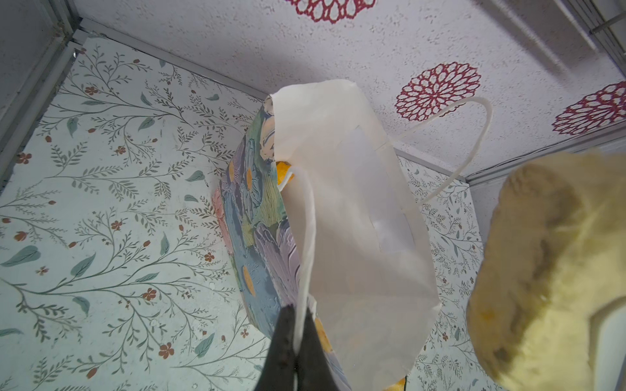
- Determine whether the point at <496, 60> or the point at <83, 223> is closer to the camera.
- The point at <83, 223>
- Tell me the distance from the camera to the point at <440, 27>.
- Approx. 38.9 centimeters
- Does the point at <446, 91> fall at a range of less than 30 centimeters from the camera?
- Nope
